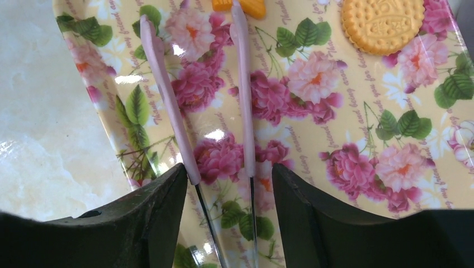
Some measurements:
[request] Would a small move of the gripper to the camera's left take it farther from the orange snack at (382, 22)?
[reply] yes
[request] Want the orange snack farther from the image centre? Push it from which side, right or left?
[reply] left
